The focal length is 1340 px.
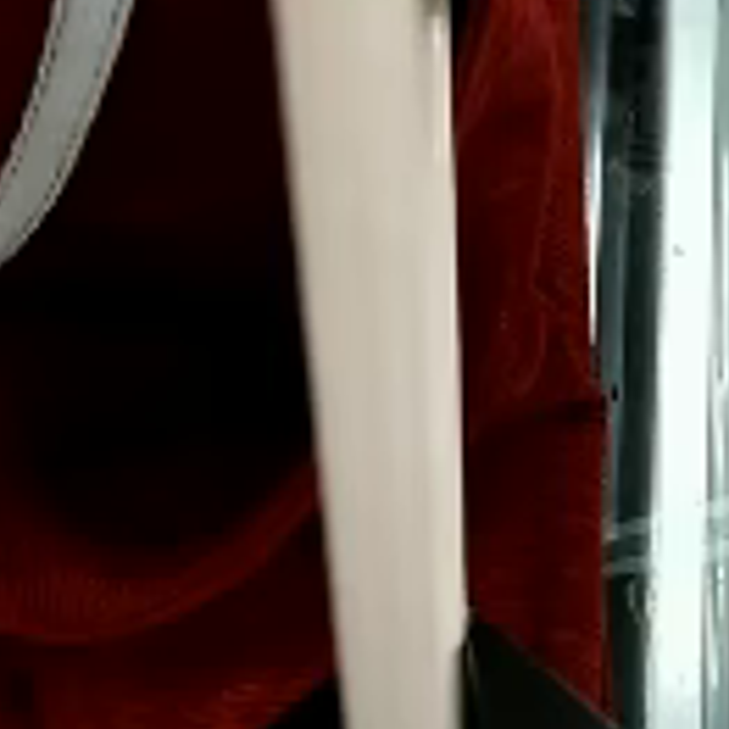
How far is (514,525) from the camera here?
0.244 meters

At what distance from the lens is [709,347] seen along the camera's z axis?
0.978ft

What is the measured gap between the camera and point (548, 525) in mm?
246

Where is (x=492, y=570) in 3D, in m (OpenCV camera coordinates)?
(0.023, 0.037, 0.240)

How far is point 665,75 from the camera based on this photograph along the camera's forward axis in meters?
0.313

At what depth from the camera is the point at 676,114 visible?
311 mm

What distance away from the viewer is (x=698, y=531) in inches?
11.31

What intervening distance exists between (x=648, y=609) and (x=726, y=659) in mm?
20

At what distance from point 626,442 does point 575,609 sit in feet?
0.184

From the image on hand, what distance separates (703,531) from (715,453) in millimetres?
18

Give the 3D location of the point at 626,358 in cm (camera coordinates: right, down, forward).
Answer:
(5.8, -0.1, 29.4)

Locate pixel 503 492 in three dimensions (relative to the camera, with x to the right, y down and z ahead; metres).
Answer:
(0.026, 0.024, 0.245)

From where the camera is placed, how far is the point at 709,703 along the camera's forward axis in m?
0.278

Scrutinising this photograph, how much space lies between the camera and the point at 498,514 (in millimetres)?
244

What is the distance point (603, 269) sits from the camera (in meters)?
0.298
